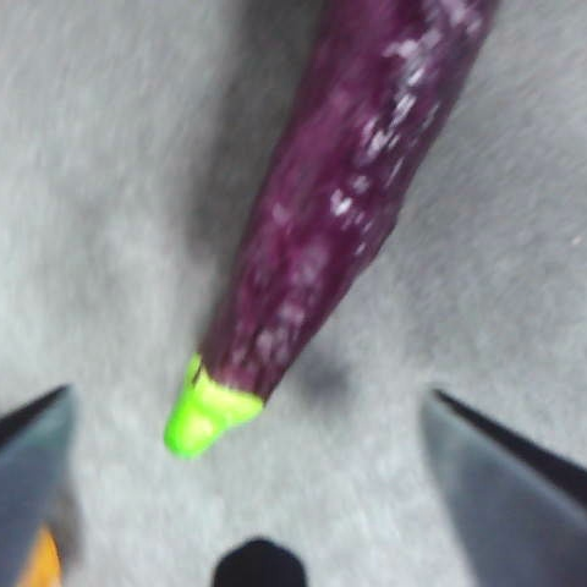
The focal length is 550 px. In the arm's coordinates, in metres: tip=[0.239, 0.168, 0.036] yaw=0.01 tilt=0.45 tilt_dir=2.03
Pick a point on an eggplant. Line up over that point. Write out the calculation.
Eggplant: pixel (390, 64)
Going straight down, the gripper lands at: (256, 394)
Gap right in the picture: about 0.032 m
Gap up in the picture: about 0.074 m
Picture right, in the arm's axes = (cos(yaw), sin(yaw)) = (cos(0.01), sin(0.01)) = (1.000, 0.010)
Picture up, in the arm's axes = (-sin(yaw), cos(yaw)) = (-0.010, 1.000)
Move = gap right * picture right + gap up * picture up = 0.032 * (1.000, 0.010) + 0.074 * (-0.010, 1.000) = (0.031, 0.074) m
Target = tip + move = (0.239, 0.168) + (0.031, 0.074) = (0.270, 0.242) m
Length of the move = sqrt(0.031^2 + 0.074^2) = 0.080 m
Lined up already (within 0.02 m)? 0.080 >= 0.02, so no
